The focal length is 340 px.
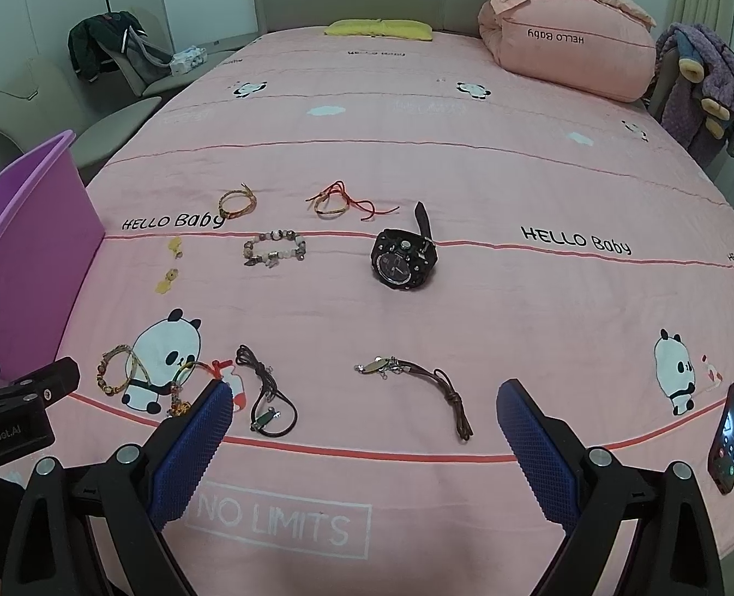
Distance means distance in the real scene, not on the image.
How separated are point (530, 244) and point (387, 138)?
31.6 cm

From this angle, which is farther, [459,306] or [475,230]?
[475,230]

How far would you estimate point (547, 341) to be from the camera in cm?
30.7

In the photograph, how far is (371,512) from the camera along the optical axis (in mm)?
220

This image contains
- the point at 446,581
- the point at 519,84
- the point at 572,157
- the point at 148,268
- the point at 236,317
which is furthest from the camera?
the point at 519,84

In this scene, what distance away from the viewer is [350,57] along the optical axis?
901 millimetres

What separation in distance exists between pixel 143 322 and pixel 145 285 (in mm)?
58

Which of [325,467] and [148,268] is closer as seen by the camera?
[325,467]

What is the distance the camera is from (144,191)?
47.6 centimetres

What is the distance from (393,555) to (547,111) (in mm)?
957

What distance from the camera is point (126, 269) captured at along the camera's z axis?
37.0 centimetres

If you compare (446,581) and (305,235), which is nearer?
(446,581)

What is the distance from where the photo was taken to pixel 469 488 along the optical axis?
0.228 m

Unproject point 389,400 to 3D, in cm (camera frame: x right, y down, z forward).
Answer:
(1.9, 8.7, 27.7)

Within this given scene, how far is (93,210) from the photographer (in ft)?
1.253

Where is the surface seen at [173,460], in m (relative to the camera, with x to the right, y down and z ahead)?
(-0.050, 0.042, 0.068)

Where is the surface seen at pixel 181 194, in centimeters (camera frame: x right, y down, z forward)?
(-29.6, -16.6, 46.0)

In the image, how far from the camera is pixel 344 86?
2.345ft

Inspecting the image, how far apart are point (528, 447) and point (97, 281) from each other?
51.3cm

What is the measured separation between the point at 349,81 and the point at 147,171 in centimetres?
54.0

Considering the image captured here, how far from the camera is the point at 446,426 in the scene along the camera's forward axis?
0.261 m

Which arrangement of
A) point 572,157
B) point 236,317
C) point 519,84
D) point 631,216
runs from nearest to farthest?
1. point 236,317
2. point 631,216
3. point 572,157
4. point 519,84

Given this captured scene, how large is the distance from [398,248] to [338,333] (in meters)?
0.102
